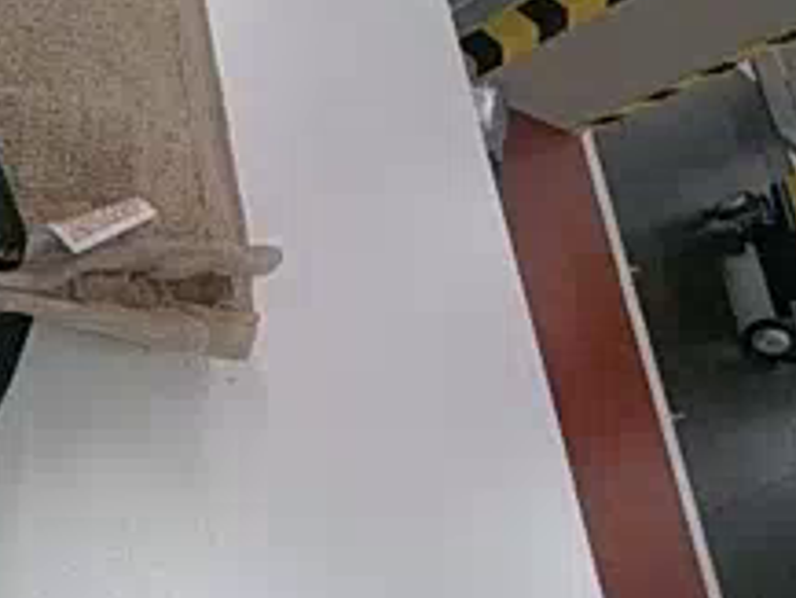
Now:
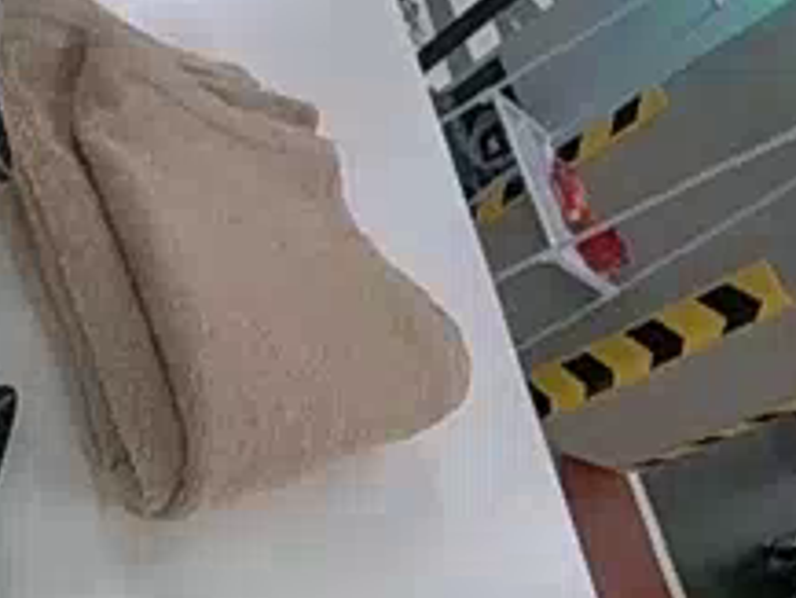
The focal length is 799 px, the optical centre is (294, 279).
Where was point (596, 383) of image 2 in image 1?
[549, 26]
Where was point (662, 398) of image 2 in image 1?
[617, 43]
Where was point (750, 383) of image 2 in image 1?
[708, 25]
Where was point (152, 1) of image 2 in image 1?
out of view
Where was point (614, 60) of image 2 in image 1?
out of view
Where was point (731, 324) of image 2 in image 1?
out of view
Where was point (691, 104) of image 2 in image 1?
out of view
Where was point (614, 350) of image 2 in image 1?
out of view
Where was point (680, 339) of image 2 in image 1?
out of view
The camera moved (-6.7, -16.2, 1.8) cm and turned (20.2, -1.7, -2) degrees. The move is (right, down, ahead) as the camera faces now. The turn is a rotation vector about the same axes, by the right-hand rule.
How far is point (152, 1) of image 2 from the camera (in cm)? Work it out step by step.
Match in image 1: out of view, so can't triangulate
Depth by eye ≈ 44.4 cm
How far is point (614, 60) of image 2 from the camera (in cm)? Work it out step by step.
Match in image 1: out of view, so can't triangulate
Depth by eye ≈ 231.3 cm
